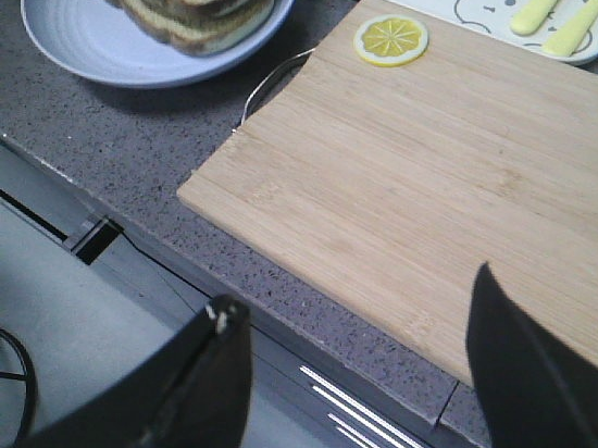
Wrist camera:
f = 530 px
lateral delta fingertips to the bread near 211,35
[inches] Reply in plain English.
The lateral offset of the bread near 211,35 from the gripper fingertips is 4.4 inches to the left.
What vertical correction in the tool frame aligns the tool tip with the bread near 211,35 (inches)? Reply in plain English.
Measured in the wrist cam image, the bread near 211,35's vertical distance from the end effector's aim line is 1.2 inches up.
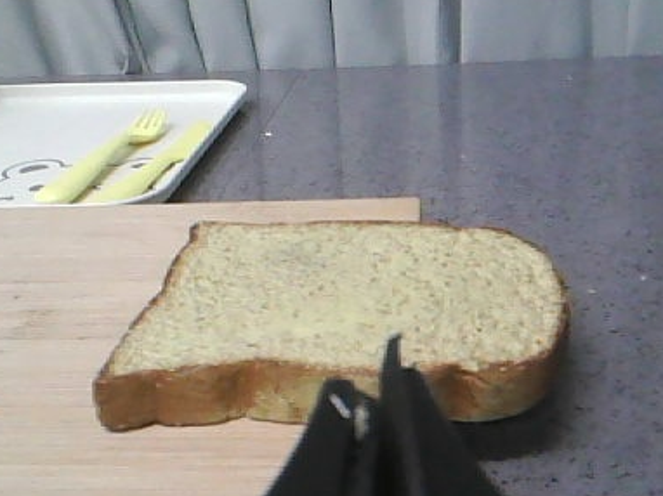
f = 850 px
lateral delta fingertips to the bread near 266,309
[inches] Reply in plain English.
The lateral offset of the bread near 266,309 from the gripper fingertips is 1.4 inches to the left.
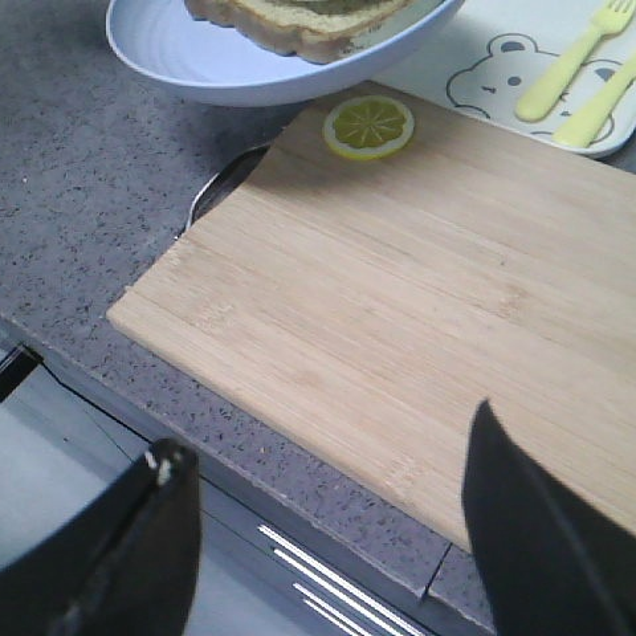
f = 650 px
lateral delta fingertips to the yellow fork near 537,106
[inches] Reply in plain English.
The lateral offset of the yellow fork near 537,106 from the gripper fingertips is 5.6 inches to the right.
